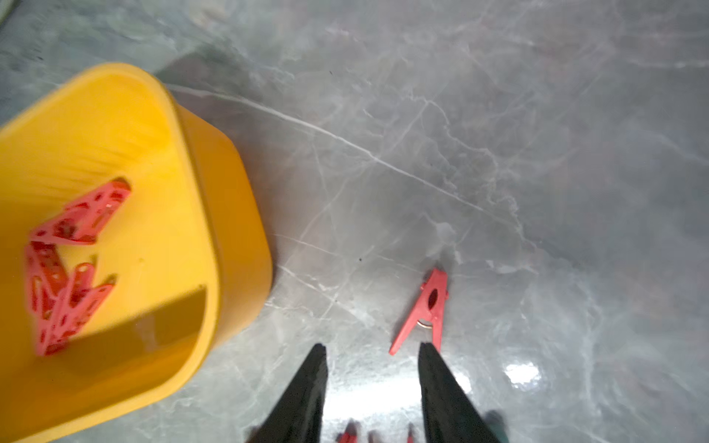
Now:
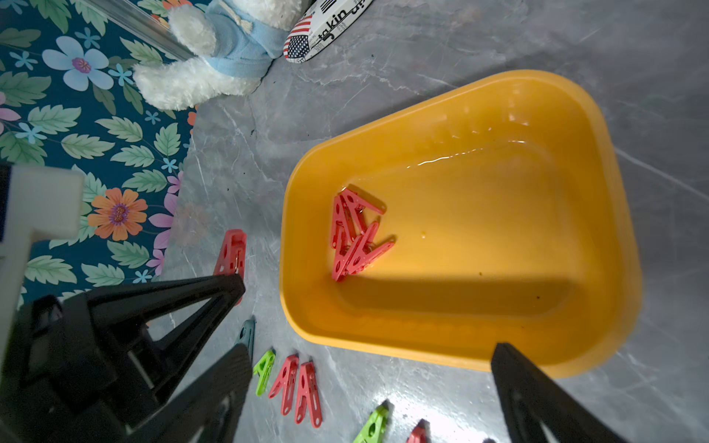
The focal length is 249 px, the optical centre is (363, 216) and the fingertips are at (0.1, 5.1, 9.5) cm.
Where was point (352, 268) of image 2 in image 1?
[61, 331]
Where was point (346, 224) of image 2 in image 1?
[45, 276]
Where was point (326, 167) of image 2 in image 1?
out of view
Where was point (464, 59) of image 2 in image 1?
[137, 48]
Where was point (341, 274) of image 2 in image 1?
[49, 345]
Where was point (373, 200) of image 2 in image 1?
[80, 238]
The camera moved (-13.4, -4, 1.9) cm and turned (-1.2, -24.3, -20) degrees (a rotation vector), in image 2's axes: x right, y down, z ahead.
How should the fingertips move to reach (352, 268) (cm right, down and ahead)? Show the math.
Match in image 1: (61, 331)
Lens distortion: small
Corrected for the turn = (61, 331) rotated by (1.2, 24.3, 20) degrees = (228, 230)
Shift in x = 228 - 352 = -124 px
Pixels from centre = 228 - 363 = -135 px
Depth = (focal length * move right - pixels from centre * move ahead) / shift = (249 * (-13.4) - (-135) * 1.9) / (-124) = (-3336.6 - (-256.5)) / (-124) = -3080.1 / (-124) = 24.8 cm
Right of the camera: about -1.0 cm
Down from the camera: about 4.9 cm
Offset = (right, down, depth) - fingertips = (-1.0, 4.9, 24.8) - (0.1, 5.1, 9.5) = (-1.1, -0.2, 15.3) cm
Between the fingers? no
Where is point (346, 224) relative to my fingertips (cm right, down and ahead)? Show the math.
Match in image 1: (45, 276)
Lens distortion: small
Corrected for the turn = (45, 276) rotated by (1.2, 24.3, 20) degrees = (232, 190)
Shift in x = 232 - 346 = -114 px
Pixels from centre = 232 - 363 = -131 px
Depth = (focal length * move right - pixels from centre * move ahead) / shift = (249 * (-13.4) - (-131) * 1.9) / (-114) = (-3336.6 - (-248.9)) / (-114) = -3087.7 / (-114) = 27.1 cm
Right of the camera = (x - centre x) * depth / focal length = (346 - 363) * 27.1 / 249 = -1.9 cm
Down from the camera = (y - centre y) * depth / focal length = (224 - 216) * 27.1 / 249 = 0.9 cm
Offset = (right, down, depth) - fingertips = (-1.9, 0.9, 27.1) - (0.1, 5.1, 9.5) = (-2.0, -4.2, 17.6) cm
Between the fingers? no
